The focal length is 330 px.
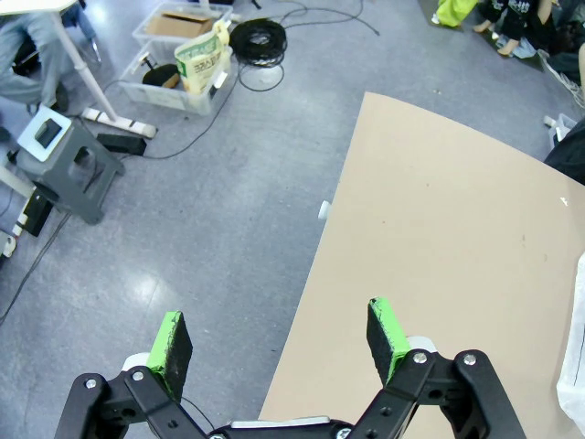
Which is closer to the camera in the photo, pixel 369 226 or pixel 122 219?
pixel 369 226

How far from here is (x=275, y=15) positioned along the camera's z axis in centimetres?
194.3

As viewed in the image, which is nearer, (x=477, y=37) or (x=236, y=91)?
(x=236, y=91)

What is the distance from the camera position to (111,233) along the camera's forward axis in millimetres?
1465

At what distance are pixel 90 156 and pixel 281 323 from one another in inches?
51.48

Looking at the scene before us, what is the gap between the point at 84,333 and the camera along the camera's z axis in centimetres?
130.4

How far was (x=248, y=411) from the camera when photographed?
47.47 inches

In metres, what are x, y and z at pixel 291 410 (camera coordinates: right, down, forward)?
(-0.001, 0.232, 0.371)

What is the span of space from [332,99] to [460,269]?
1.46 m

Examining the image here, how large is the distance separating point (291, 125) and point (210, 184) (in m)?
0.50

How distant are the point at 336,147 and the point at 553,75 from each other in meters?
2.14

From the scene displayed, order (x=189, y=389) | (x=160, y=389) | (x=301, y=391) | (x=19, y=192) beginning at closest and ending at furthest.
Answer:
1. (x=160, y=389)
2. (x=301, y=391)
3. (x=189, y=389)
4. (x=19, y=192)

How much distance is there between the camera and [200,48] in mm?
1353

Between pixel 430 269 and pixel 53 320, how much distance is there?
1711mm

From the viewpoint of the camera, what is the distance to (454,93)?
1.74 metres

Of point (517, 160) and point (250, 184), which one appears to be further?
point (250, 184)

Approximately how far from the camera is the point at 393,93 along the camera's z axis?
5.616 feet

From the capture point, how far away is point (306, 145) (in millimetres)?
1592

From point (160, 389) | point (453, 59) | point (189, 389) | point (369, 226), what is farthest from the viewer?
point (453, 59)

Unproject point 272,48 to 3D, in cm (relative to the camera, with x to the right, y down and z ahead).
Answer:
(-11.4, -103.1, 176.5)

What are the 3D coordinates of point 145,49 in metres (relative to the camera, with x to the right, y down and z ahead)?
(-0.872, -1.038, 1.654)

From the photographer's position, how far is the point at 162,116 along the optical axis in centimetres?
167.6

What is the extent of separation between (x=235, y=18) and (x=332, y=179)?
135.6 cm
